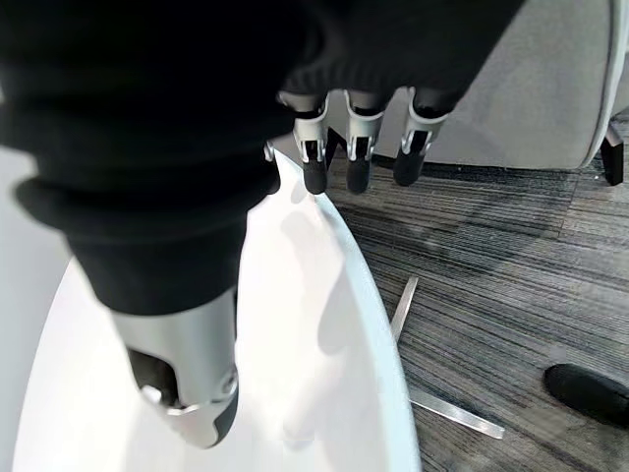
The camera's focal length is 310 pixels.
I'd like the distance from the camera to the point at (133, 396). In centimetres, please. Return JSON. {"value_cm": 28.8}
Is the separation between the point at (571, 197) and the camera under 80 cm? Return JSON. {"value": true}
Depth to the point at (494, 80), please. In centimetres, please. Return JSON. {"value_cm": 31.3}
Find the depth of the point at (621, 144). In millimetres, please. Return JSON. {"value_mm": 506}
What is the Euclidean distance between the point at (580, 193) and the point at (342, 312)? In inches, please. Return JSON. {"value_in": 25.6}
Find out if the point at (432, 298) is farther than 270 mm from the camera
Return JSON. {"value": true}
